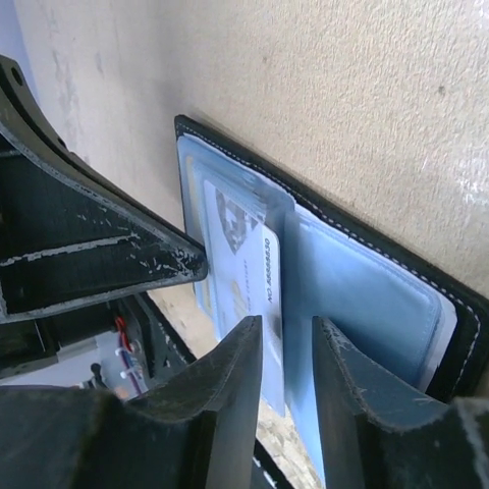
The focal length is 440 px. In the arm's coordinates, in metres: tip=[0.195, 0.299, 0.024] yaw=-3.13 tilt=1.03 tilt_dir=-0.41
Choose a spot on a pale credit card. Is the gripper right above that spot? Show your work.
Pale credit card: at (268, 268)
Where the gripper would land: (323, 314)
Gap right in the picture ≈ -0.014 m
Gap up in the picture ≈ 0.016 m
Picture right, in the arm's axes = (cos(yaw), sin(yaw)) = (cos(-3.13), sin(-3.13)) = (-1.000, -0.012)
Picture up, in the arm's axes = (-sin(yaw), cos(yaw)) = (0.012, -1.000)
Move = gap right · picture right + gap up · picture up = -0.014 · (-1.000, -0.012) + 0.016 · (0.012, -1.000) = (0.014, -0.016) m
New position = tip + move = (0.195, 0.299) + (0.014, -0.016) = (0.209, 0.283) m
Length of the move = √(0.014² + (-0.016)²) = 0.021 m
Lined up (within 0.02 m)? 0.021 ≥ 0.02, so no
